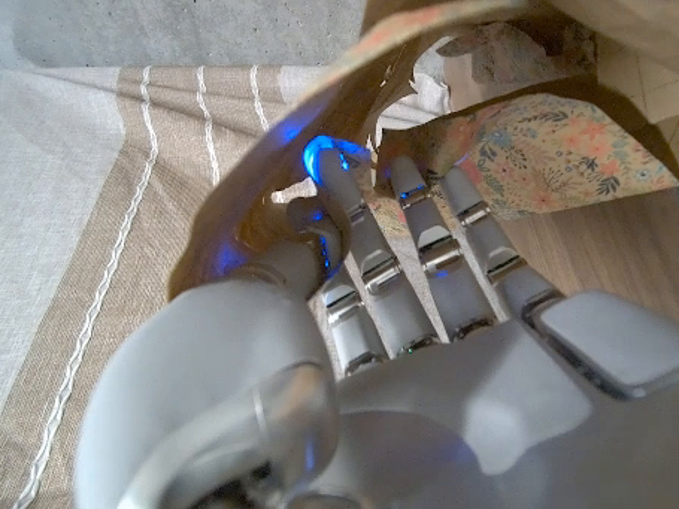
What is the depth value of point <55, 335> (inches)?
Around 16.7 in.
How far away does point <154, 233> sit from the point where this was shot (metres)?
Maybe 0.504 m.
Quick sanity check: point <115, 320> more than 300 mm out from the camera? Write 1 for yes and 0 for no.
1
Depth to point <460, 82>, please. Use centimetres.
I'd estimate 58.9 cm.
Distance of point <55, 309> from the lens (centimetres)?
It's about 44.2 cm away.
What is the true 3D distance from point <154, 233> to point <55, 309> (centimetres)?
Straight line: 13.4 cm.
